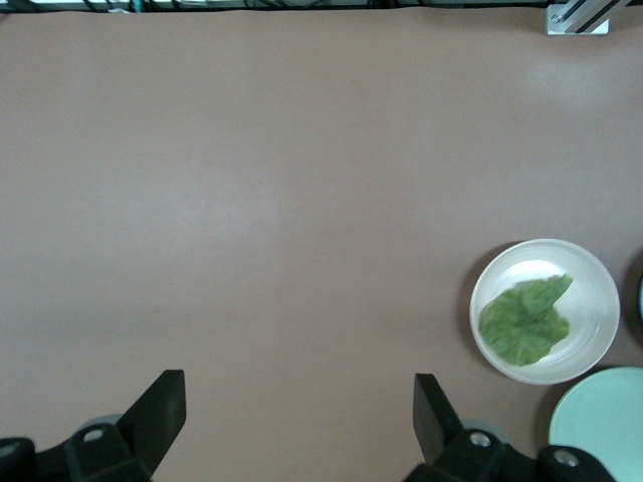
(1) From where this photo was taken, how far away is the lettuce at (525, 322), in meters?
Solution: 0.542
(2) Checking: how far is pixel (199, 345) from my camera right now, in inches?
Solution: 22.7
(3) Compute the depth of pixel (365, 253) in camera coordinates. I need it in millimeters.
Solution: 561
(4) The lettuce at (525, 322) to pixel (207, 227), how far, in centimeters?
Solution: 47.5
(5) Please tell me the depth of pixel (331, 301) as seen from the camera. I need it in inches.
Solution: 22.3
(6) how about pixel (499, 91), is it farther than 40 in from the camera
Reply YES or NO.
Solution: NO
